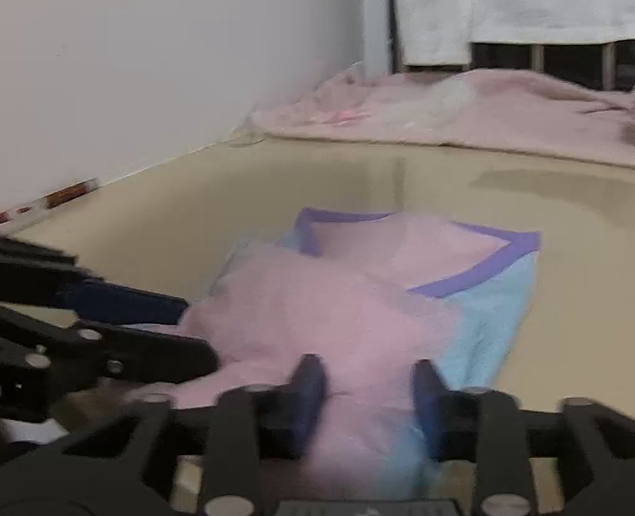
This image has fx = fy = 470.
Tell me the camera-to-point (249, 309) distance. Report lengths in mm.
Approximately 197 millimeters.
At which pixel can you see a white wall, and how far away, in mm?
(118, 18), 499 millimeters
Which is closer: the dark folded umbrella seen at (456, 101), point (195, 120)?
I can't find the dark folded umbrella in this picture.
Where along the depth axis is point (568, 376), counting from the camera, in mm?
175 millimeters from the camera.
